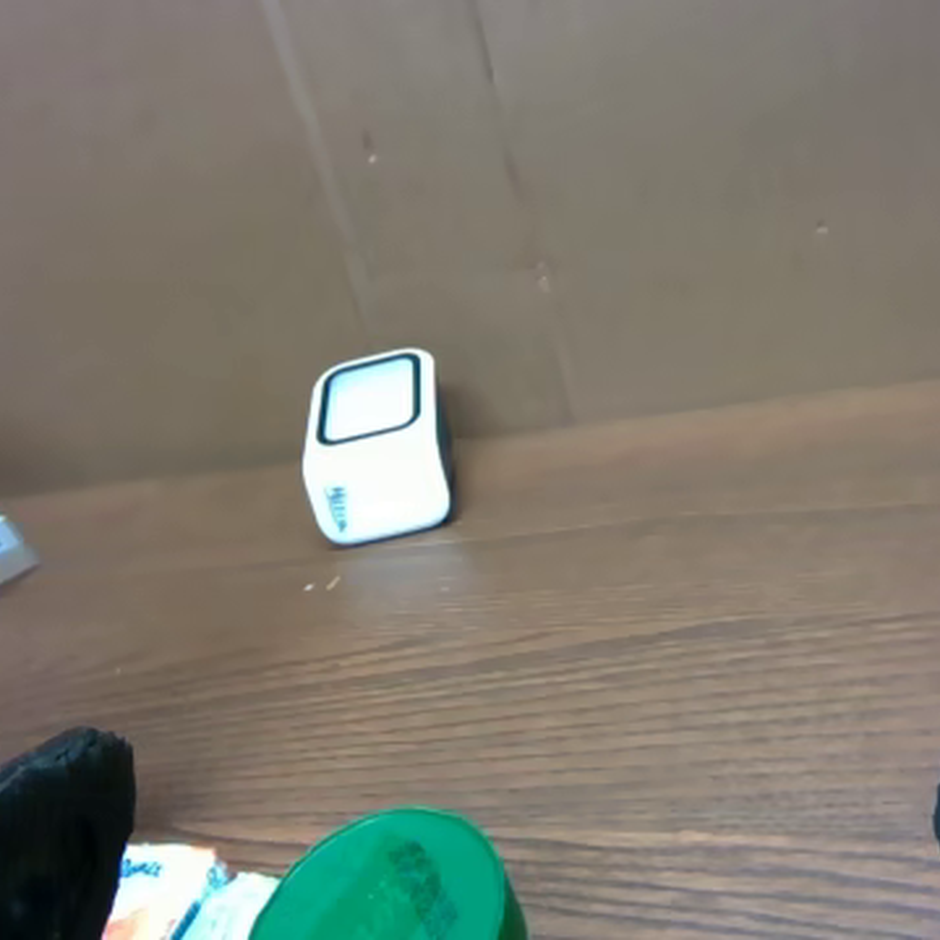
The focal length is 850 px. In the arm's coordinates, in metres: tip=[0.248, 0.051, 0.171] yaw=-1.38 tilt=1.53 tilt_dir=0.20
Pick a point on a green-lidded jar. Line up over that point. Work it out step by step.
Green-lidded jar: at (387, 886)
Spot straight below the gripper: below the image
Gap right in the image ~ -0.059 m
Gap up in the image ~ 0.064 m
Image right, in the arm's axes = (cos(yaw), sin(yaw)) = (cos(-1.38), sin(-1.38)) = (0.190, -0.982)
Image up, in the arm's axes = (-sin(yaw), cos(yaw)) = (0.982, 0.190)
Move = gap right * image right + gap up * image up = -0.059 * (0.190, -0.982) + 0.064 * (0.982, 0.190) = (0.052, 0.070) m
Target = tip + move = (0.248, 0.051) + (0.052, 0.070) = (0.300, 0.121) m
Distance to move = sqrt(0.052**2 + 0.070**2) = 0.087 m
Lined up already (within 0.02 m)? 0.087 >= 0.02, so no
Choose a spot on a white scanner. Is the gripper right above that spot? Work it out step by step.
White scanner: at (374, 447)
Spot straight below the gripper: below the image
Gap right in the image ~ -0.138 m
Gap up in the image ~ 0.408 m
Image right, in the arm's axes = (cos(yaw), sin(yaw)) = (cos(-1.38), sin(-1.38)) = (0.190, -0.982)
Image up, in the arm's axes = (-sin(yaw), cos(yaw)) = (0.982, 0.190)
Move = gap right * image right + gap up * image up = -0.138 * (0.190, -0.982) + 0.408 * (0.982, 0.190) = (0.374, 0.213) m
Target = tip + move = (0.248, 0.051) + (0.374, 0.213) = (0.622, 0.264) m
Distance to move = sqrt(0.374**2 + 0.213**2) = 0.430 m
Lined up (within 0.02 m)? 0.430 >= 0.02, so no
